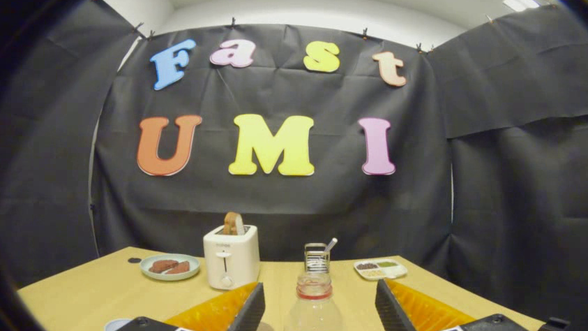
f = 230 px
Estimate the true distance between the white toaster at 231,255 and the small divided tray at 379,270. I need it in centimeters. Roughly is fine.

Estimated: 43 cm.

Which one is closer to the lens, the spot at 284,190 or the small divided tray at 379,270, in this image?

the small divided tray at 379,270

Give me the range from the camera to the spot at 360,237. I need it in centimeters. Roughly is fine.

Estimated at 87 cm.

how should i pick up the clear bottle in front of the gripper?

grip it gently around the body and keep it upright so nothing spills.

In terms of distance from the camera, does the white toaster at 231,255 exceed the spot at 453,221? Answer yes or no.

no

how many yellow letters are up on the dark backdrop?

two yellow letters

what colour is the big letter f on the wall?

blue

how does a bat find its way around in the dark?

many bats make high-pitched sounds and listen for the echoes.

